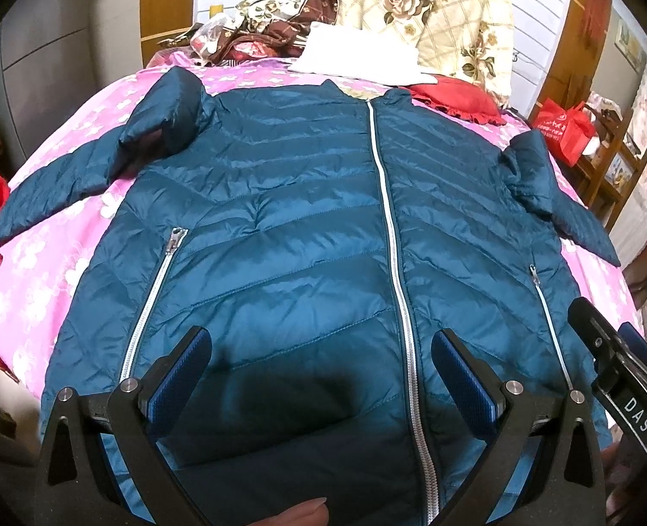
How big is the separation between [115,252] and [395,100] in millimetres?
495

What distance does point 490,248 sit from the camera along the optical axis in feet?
0.74

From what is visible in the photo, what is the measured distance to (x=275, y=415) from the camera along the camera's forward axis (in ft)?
0.41

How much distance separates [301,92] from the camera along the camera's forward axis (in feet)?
1.25

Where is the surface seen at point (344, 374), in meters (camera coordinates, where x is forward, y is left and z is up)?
(0.140, -0.012, -0.063)

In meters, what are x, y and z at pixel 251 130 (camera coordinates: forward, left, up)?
(0.312, 0.095, 0.176)

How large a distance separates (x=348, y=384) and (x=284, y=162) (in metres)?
0.23

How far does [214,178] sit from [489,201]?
0.32 meters

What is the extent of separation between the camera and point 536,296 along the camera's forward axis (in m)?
0.20

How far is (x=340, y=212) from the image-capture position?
22.1 centimetres

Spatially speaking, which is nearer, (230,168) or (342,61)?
(230,168)

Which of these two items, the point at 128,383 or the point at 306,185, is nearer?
the point at 128,383

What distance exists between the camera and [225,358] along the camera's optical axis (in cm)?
14.2

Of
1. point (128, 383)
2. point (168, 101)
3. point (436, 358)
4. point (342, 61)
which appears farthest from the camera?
point (342, 61)

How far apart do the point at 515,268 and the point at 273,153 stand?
11.43 inches

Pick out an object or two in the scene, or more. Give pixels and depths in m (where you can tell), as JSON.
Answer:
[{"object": "teal quilted puffer jacket", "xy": [307, 219], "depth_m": 0.213}, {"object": "pink flowered bed sheet", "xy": [54, 253]}]

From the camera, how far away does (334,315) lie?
0.525 feet

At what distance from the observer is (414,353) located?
150mm
